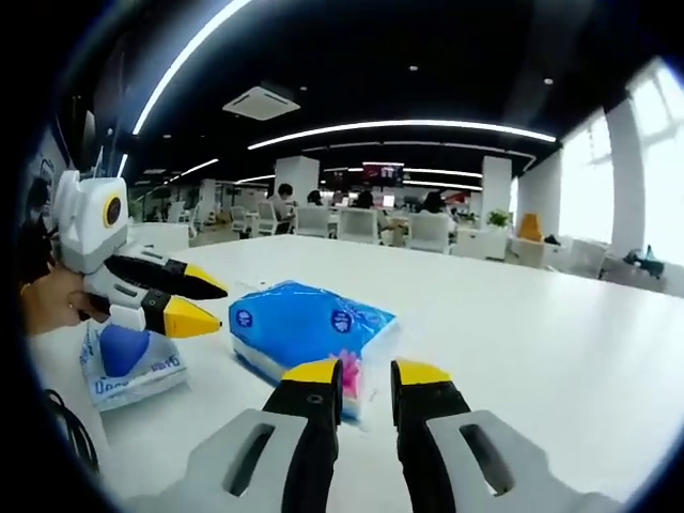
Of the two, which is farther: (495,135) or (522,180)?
(522,180)

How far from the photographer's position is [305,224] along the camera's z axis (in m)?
3.185

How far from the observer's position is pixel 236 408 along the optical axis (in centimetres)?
12.1

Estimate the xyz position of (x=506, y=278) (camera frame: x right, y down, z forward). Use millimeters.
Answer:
(401, 49, 546)

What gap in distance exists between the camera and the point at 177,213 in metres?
1.959

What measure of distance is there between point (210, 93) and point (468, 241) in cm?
443.8

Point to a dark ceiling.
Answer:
[449, 43]

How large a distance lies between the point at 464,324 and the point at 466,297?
11.7cm

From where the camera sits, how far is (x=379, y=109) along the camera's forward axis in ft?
10.528

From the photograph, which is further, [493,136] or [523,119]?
[493,136]

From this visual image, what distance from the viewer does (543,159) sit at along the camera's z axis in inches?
127.57

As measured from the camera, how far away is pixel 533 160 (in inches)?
142.71

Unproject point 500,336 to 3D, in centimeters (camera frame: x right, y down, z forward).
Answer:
(18.1, 9.8, 24.7)

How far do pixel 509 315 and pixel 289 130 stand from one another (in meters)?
4.707

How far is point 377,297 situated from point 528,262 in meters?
3.025

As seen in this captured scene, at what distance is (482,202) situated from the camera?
4.347 meters

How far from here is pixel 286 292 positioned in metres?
0.173

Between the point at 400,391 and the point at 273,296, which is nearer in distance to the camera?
the point at 400,391
